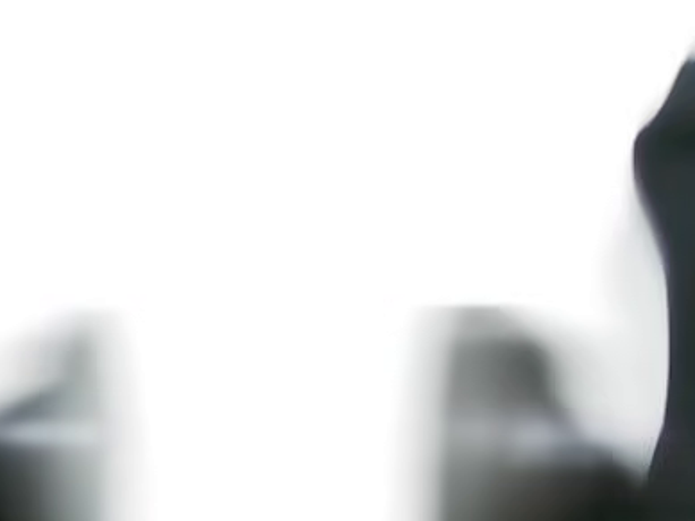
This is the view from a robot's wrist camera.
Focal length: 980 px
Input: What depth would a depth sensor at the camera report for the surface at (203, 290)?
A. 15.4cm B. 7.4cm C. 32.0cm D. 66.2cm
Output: C.
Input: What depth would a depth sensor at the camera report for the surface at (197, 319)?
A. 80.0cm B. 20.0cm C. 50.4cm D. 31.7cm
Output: D.
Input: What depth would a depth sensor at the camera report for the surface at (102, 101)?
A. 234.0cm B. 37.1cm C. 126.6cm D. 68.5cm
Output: B.
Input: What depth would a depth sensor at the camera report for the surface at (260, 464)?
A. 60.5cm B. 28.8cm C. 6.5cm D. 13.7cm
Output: B.
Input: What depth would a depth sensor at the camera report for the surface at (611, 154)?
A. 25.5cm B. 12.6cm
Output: A.
